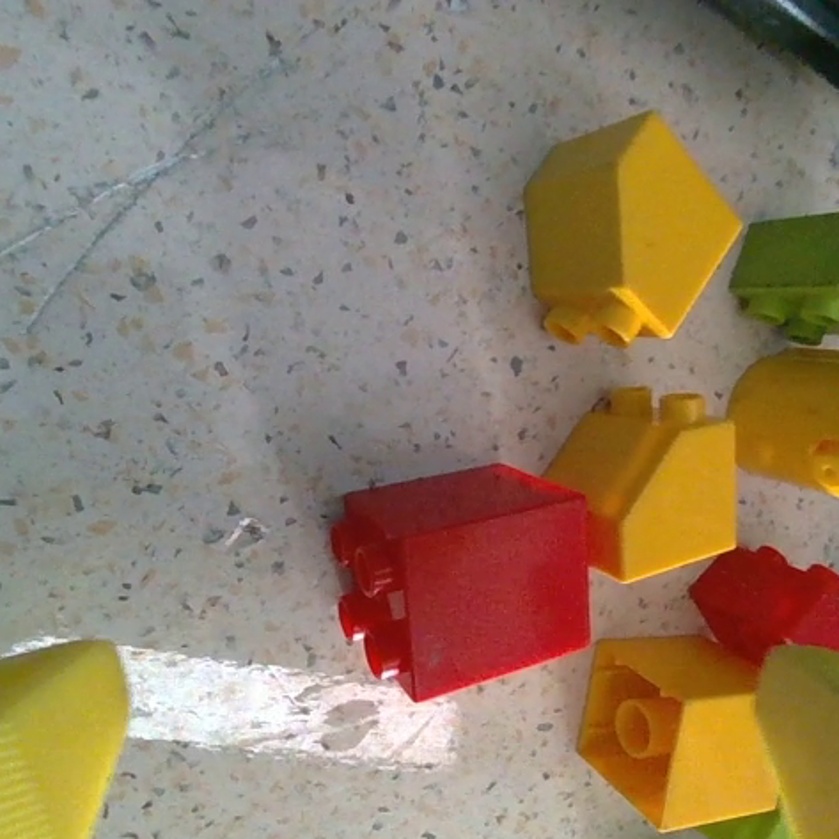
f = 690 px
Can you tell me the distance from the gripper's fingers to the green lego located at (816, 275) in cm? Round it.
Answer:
13 cm
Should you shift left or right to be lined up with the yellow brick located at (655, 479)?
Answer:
right
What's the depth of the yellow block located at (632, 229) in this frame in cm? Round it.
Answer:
13 cm
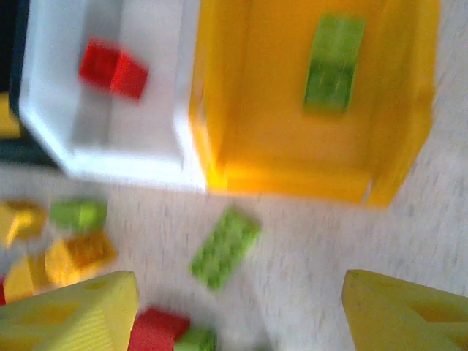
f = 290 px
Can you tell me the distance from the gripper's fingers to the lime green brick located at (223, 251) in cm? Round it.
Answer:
13 cm
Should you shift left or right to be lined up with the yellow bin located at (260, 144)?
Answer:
right
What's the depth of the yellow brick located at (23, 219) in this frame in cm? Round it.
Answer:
25 cm
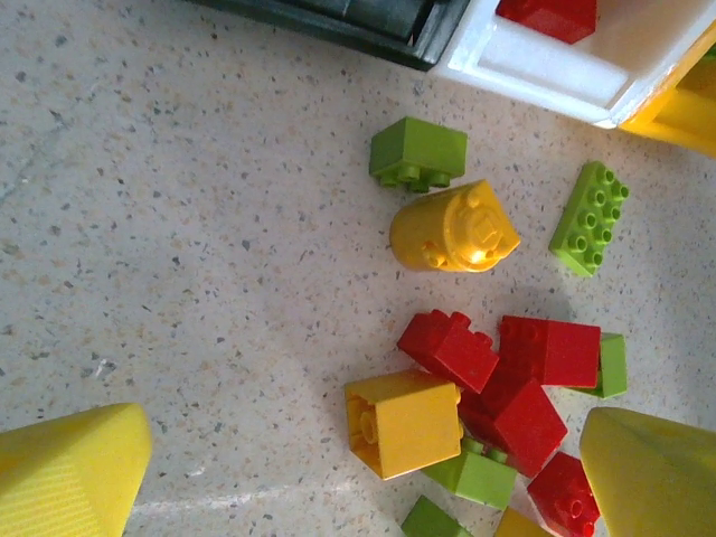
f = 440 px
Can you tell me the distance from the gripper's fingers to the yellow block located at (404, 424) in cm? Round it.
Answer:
9 cm
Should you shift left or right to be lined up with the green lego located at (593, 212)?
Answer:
right
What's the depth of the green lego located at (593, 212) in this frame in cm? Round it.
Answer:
26 cm
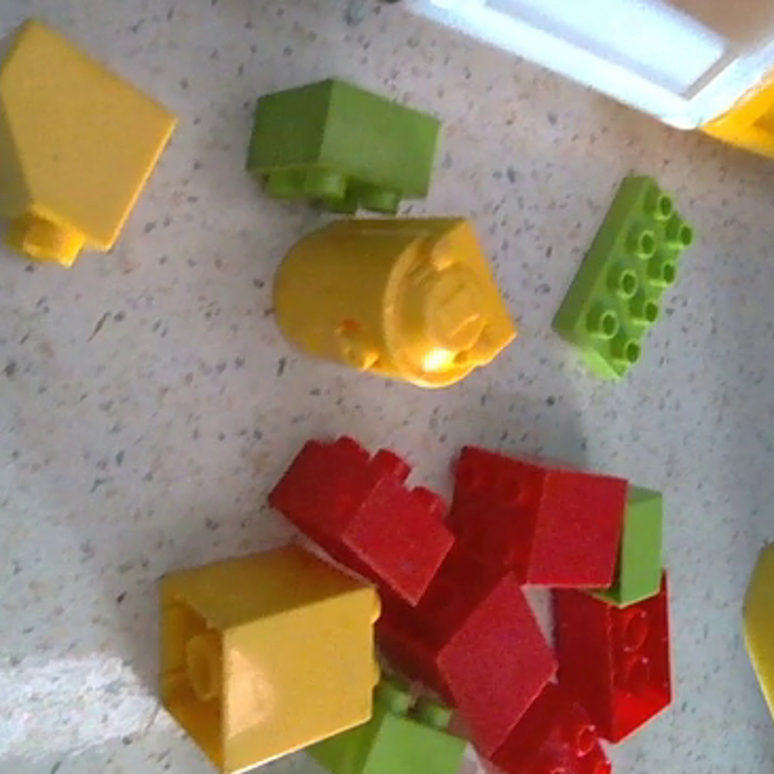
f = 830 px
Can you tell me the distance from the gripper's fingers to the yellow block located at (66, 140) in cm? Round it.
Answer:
9 cm
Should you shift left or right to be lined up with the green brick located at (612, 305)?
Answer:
right
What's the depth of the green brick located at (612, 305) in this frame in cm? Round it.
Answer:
27 cm
